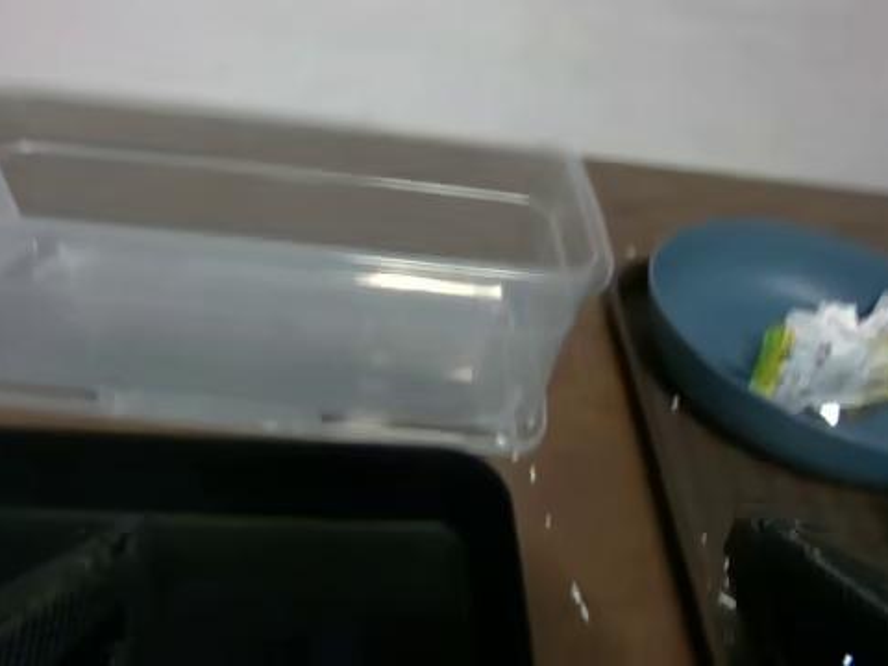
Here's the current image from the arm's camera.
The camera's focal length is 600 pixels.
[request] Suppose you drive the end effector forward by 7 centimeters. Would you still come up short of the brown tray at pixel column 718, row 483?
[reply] yep
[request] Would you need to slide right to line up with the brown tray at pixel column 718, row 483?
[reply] yep
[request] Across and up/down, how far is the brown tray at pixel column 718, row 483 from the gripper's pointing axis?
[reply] right 13.4 centimeters, down 12.1 centimeters
